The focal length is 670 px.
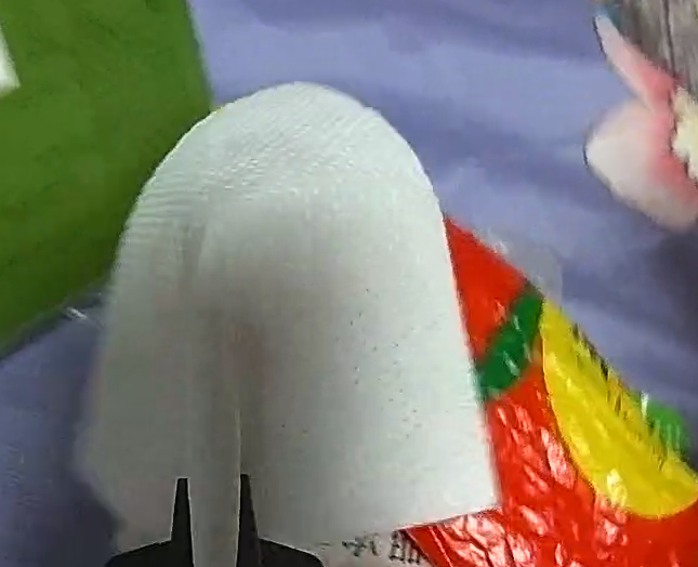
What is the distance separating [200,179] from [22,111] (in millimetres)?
47

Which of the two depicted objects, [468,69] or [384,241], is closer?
[384,241]

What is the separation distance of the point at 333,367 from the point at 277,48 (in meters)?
0.196

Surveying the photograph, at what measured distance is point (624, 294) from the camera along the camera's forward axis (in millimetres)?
257

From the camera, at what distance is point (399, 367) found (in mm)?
141

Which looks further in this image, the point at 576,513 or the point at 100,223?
the point at 100,223

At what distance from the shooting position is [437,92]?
0.297m

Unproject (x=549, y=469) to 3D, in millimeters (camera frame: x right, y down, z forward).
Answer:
(48, 42, 148)

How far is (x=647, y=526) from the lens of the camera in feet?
0.491

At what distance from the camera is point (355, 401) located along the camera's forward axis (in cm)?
13.8

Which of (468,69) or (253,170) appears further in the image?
(468,69)

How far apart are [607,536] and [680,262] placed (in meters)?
0.174

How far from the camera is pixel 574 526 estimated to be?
143 mm

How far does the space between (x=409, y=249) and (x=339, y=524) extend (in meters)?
0.061

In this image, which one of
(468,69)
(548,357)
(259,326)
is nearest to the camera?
(259,326)

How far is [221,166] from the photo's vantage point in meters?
0.142

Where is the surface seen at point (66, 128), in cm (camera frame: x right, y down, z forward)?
(-6.8, -3.9, 15.0)

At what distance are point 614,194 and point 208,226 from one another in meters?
0.222

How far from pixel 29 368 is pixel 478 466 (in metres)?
0.131

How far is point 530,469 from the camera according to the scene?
14.7 cm

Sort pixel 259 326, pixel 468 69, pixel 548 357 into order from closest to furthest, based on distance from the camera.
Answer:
pixel 259 326 < pixel 548 357 < pixel 468 69

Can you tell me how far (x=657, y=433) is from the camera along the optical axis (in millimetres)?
166

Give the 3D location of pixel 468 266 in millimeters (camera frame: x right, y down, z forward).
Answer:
(31, -5, 173)
